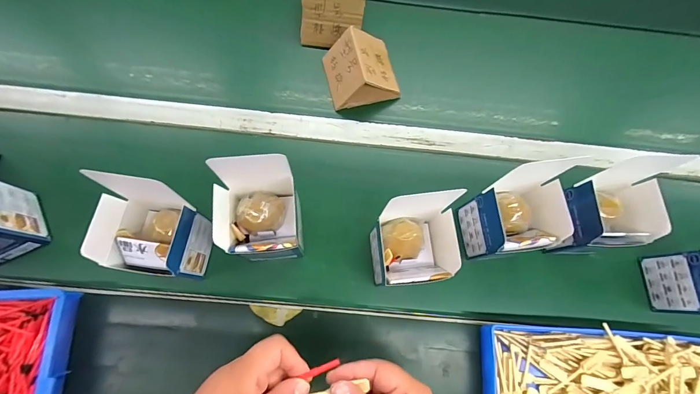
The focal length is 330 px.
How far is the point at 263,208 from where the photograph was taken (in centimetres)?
40.5

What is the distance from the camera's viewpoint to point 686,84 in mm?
942

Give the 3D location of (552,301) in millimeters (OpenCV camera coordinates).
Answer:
(303, 155, 499)

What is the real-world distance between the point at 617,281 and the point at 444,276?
32.1cm

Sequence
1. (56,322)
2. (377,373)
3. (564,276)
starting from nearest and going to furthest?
1. (377,373)
2. (56,322)
3. (564,276)

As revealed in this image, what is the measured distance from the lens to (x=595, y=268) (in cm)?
51.7

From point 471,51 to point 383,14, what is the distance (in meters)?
0.400

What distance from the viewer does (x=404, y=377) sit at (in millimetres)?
302

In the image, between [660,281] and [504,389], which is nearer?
[504,389]

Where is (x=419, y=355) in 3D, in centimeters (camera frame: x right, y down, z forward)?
(9.4, 21.4, 45.2)

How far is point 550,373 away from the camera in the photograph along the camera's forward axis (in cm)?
43.8

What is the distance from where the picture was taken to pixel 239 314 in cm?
46.7

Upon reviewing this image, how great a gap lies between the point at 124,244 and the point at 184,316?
0.455ft

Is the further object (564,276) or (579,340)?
(564,276)

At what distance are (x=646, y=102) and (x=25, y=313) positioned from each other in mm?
1516

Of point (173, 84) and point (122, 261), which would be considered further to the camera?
point (173, 84)

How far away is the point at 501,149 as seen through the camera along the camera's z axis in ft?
1.821

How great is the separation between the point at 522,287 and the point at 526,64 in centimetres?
107.5

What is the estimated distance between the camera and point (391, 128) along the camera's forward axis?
0.551 m

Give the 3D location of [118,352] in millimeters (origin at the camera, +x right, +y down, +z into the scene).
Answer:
(-305, 205, 440)

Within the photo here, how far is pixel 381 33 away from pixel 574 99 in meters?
0.801

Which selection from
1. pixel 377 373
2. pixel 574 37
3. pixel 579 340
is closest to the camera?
pixel 377 373

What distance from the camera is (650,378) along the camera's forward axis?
415mm
